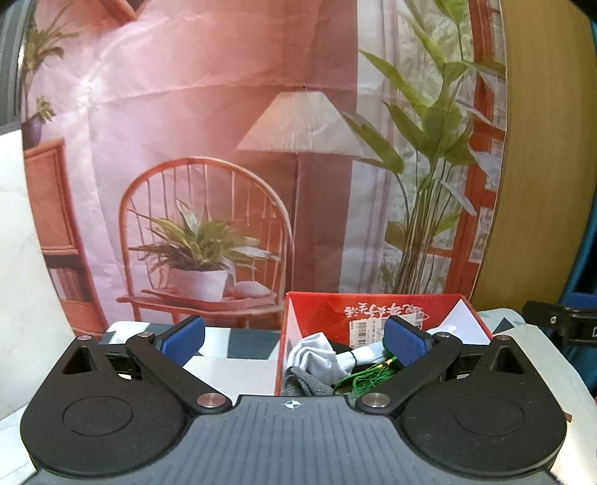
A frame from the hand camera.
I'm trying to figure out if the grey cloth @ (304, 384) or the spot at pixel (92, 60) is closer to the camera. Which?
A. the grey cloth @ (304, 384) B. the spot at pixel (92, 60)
A. the grey cloth @ (304, 384)
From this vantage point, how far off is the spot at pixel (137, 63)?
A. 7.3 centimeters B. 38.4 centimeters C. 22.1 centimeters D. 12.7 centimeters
B. 38.4 centimeters
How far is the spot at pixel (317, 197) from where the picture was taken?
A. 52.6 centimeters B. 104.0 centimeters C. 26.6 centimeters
A. 52.6 centimeters
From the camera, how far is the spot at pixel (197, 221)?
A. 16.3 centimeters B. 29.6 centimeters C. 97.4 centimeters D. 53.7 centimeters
D. 53.7 centimeters
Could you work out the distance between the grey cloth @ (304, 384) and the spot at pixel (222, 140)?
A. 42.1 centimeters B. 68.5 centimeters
A. 42.1 centimeters
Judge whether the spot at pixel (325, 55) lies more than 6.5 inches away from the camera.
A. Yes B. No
A. Yes
